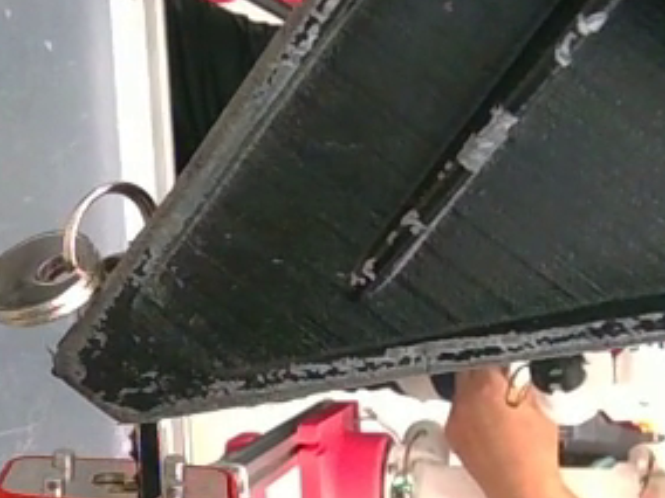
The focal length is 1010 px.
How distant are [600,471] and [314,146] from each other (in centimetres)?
84.0

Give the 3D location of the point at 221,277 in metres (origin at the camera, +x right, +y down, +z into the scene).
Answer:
(-0.013, 0.003, 0.114)

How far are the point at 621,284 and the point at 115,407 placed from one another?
0.193 feet

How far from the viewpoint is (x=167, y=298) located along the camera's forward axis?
4.50 inches

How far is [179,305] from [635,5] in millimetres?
57

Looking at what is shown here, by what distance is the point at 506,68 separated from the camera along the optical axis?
4.46 inches

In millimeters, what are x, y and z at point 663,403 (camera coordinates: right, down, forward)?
(270, 130, 879)

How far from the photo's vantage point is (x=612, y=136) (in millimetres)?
115

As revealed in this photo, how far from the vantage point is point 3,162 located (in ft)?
1.711

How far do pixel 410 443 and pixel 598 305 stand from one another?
2.791ft

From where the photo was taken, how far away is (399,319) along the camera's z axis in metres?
0.116

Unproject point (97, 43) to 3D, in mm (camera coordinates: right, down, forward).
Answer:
(-150, -130, 638)

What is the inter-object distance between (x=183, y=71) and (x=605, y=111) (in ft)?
3.185

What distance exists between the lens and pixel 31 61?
1.832 feet

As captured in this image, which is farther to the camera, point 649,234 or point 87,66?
point 87,66

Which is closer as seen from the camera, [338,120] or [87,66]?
[338,120]

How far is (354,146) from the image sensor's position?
113 millimetres

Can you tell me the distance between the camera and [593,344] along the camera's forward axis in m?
0.115

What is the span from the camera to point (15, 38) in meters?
0.542

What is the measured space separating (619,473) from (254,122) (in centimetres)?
84.1
